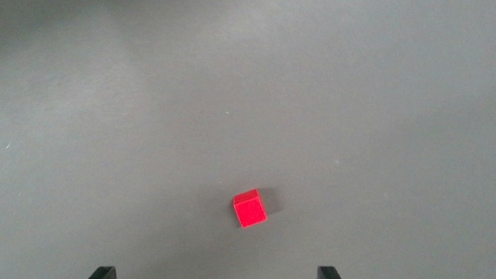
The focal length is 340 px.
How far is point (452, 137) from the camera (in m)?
0.47
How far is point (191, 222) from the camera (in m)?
0.50
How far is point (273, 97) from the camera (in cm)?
46.1
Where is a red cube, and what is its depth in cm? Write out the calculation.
Location: (249, 206)
Endpoints: (244, 192), (254, 223)
Span in pixels = √((254 - 244)² + (223 - 192)²) = 33 px
Actual span ≈ 4.5 cm
Depth = focal length × actual span / span in pixels = 340 × 4.5 / 33 = 46.4 cm
